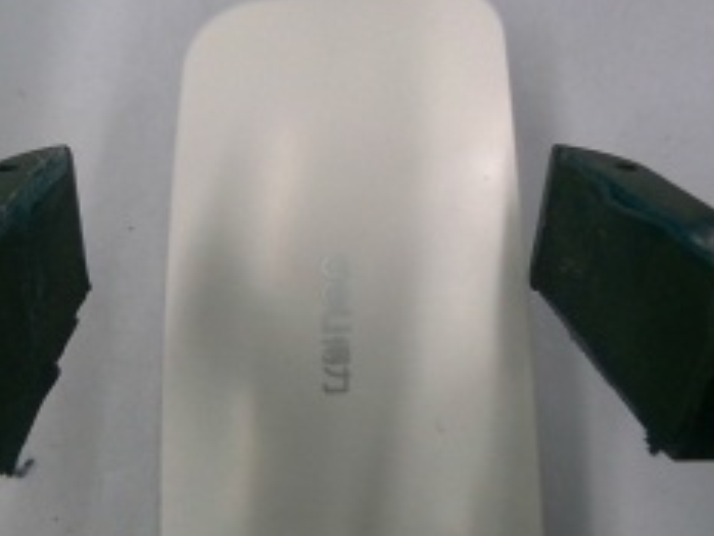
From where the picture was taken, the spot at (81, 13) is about 15.9cm away.
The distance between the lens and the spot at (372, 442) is 9.1cm.
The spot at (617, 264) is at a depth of 8.1cm.
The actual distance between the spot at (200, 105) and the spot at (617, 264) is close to 8.1cm.
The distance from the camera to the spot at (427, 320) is 9.2cm.
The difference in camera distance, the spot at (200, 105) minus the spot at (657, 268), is 5.1cm.
